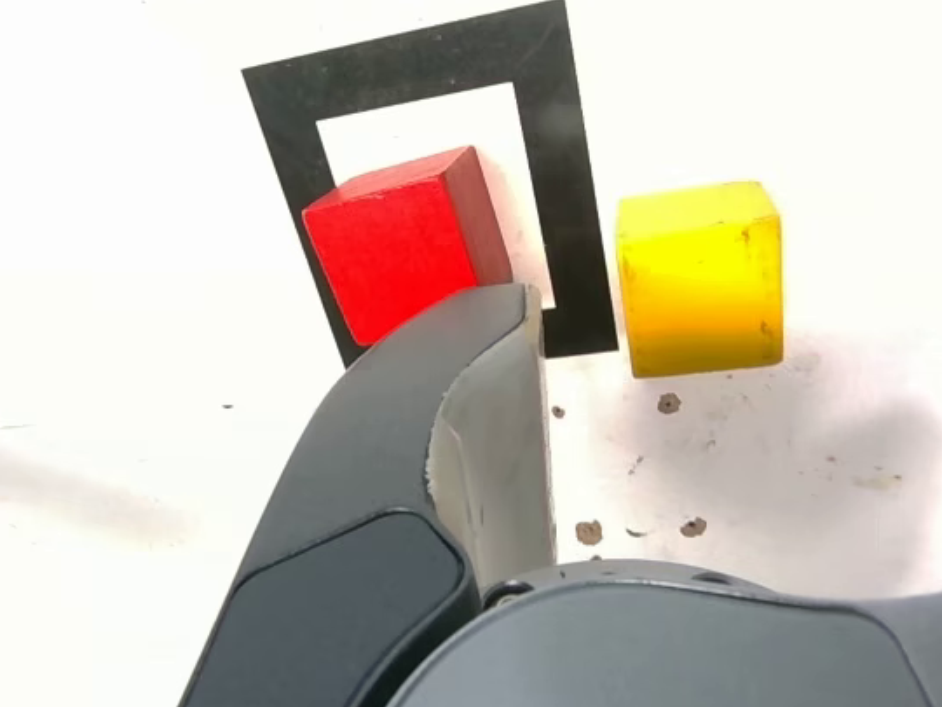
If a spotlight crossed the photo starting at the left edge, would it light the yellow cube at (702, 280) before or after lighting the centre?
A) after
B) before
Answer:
A
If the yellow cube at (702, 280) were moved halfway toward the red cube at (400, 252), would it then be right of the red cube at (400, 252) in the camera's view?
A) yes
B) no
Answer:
A
